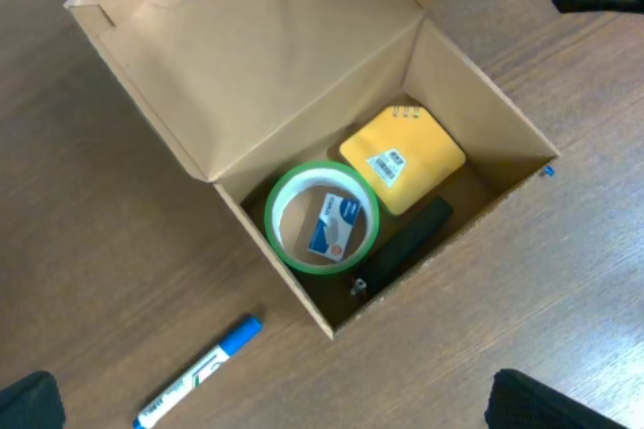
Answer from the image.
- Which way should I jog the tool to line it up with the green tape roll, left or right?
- right
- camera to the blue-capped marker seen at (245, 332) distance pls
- 14.7 inches
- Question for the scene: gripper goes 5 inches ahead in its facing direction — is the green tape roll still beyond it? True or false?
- true
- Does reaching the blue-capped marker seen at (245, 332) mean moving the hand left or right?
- left
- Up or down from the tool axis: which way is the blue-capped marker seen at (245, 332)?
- down
